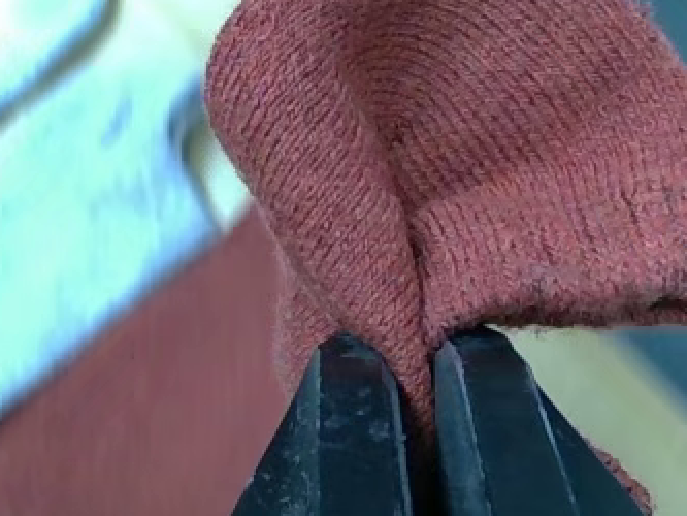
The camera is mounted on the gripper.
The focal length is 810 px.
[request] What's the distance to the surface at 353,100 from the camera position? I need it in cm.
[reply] Estimated at 9.8 centimetres.
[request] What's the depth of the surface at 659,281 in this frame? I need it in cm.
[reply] Estimated at 8.8 centimetres.
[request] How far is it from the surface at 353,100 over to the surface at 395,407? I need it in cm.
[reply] I get 4.0 centimetres.
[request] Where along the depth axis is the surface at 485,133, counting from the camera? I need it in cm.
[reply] Close to 10.1 centimetres.
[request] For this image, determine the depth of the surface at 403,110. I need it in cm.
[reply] It's roughly 10.2 centimetres from the lens.
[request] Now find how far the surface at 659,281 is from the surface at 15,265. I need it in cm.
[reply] I'd say 22.7 centimetres.
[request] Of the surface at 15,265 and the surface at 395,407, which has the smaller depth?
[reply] The closer one is the surface at 395,407.
